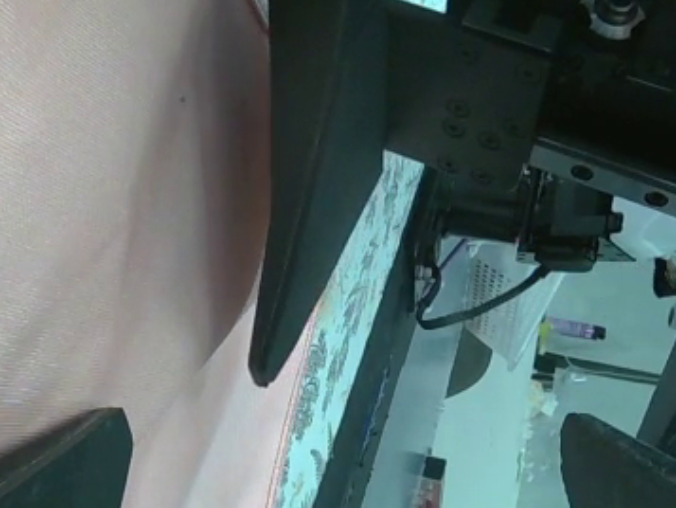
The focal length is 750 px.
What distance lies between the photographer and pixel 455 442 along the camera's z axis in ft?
8.357

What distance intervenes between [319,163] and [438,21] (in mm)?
43

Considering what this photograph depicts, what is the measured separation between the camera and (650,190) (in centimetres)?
18.7

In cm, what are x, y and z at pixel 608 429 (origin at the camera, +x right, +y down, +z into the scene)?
(4.7, 3.0, 12.5)

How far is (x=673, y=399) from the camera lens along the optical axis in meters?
0.150

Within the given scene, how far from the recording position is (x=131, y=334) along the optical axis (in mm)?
159

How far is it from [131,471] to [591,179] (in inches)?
5.31

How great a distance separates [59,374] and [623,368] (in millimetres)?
3055

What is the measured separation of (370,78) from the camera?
6.89 inches

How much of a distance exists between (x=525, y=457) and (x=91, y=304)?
282.8 cm

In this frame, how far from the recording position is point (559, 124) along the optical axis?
194 mm

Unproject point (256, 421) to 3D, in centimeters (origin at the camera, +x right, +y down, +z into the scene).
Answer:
(-2.7, 5.7, 24.7)

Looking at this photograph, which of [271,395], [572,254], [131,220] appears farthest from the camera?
[572,254]

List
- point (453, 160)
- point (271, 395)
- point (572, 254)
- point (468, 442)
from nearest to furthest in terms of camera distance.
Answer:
point (453, 160), point (271, 395), point (572, 254), point (468, 442)

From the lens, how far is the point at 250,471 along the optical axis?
24.7 centimetres

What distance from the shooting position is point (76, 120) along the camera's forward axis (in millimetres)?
133

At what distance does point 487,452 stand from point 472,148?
8.267 ft

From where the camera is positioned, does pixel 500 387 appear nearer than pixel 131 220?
No

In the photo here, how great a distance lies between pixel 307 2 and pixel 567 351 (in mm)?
3021

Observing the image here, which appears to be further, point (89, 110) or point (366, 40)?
point (366, 40)

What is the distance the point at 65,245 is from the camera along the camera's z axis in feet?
0.437

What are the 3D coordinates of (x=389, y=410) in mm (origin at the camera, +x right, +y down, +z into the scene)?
(38, 115, 538)

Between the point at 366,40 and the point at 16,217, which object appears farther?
the point at 366,40
